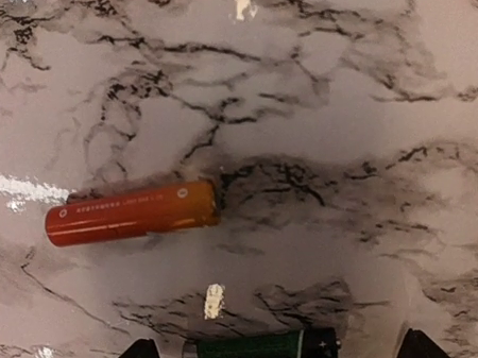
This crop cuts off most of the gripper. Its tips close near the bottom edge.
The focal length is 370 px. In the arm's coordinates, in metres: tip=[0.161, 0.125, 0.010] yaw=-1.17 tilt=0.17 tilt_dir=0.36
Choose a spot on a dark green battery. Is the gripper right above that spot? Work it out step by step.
Dark green battery: at (305, 345)
Going straight down, the gripper lands at: (280, 355)
Gap right in the picture ~ 0.006 m
Gap up in the picture ~ 0.007 m
Picture right, in the arm's axes = (cos(yaw), sin(yaw)) = (cos(-1.17), sin(-1.17)) = (0.390, -0.921)
Picture up, in the arm's axes = (-sin(yaw), cos(yaw)) = (0.921, 0.390)
Move = gap right * picture right + gap up * picture up = 0.006 * (0.390, -0.921) + 0.007 * (0.921, 0.390) = (0.009, -0.003) m
New position = tip + move = (0.161, 0.125) + (0.009, -0.003) = (0.170, 0.122) m
Length of the move = sqrt(0.009**2 + (-0.003)**2) = 0.009 m
Lined up (within 0.02 m)? 0.009 < 0.02, so yes
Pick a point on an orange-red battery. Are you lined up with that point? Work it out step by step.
Orange-red battery: at (177, 206)
Going straight down, the gripper lands at: (280, 355)
Gap right in the picture ~ -0.022 m
Gap up in the picture ~ 0.048 m
Picture right, in the arm's axes = (cos(yaw), sin(yaw)) = (cos(-1.17), sin(-1.17)) = (0.390, -0.921)
Picture up, in the arm's axes = (-sin(yaw), cos(yaw)) = (0.921, 0.390)
Move = gap right * picture right + gap up * picture up = -0.022 * (0.390, -0.921) + 0.048 * (0.921, 0.390) = (0.036, 0.039) m
New position = tip + move = (0.161, 0.125) + (0.036, 0.039) = (0.197, 0.164) m
Length of the move = sqrt(0.036**2 + 0.039**2) = 0.053 m
Lined up (within 0.02 m)? 0.053 >= 0.02, so no
